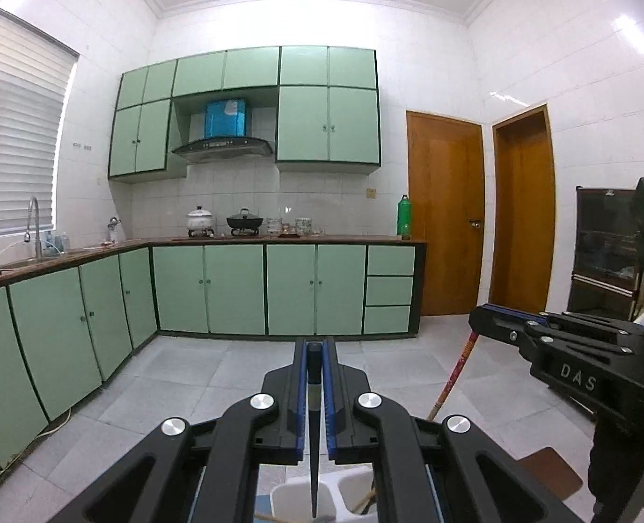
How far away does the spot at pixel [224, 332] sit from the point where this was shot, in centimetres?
208.2
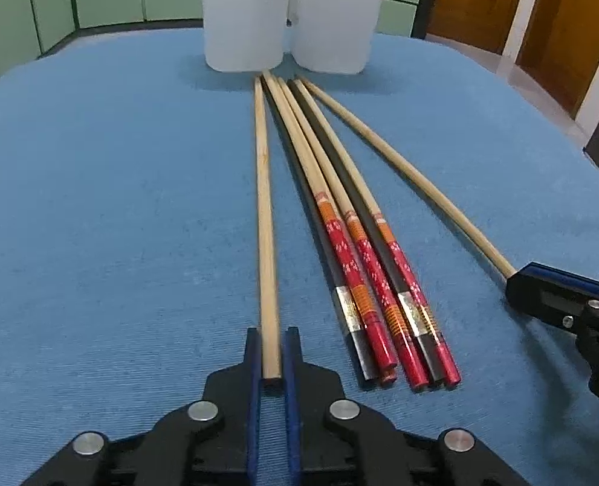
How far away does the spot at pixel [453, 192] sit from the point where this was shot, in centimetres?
20.4
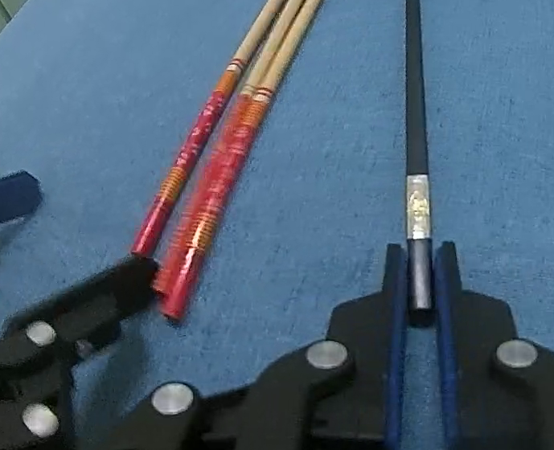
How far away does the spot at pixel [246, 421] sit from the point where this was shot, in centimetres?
7.2
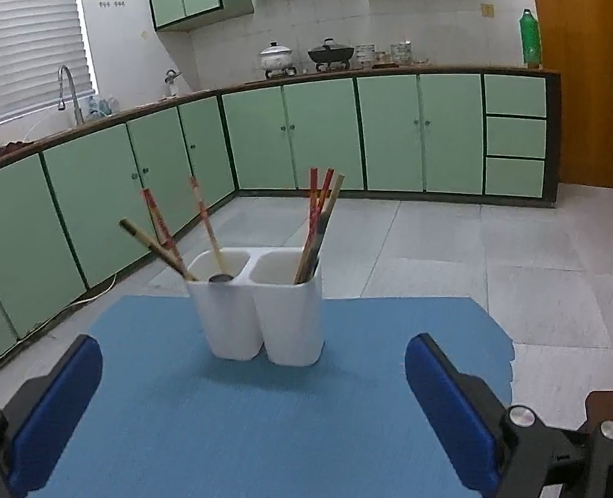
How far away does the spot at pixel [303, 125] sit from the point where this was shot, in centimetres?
217.9
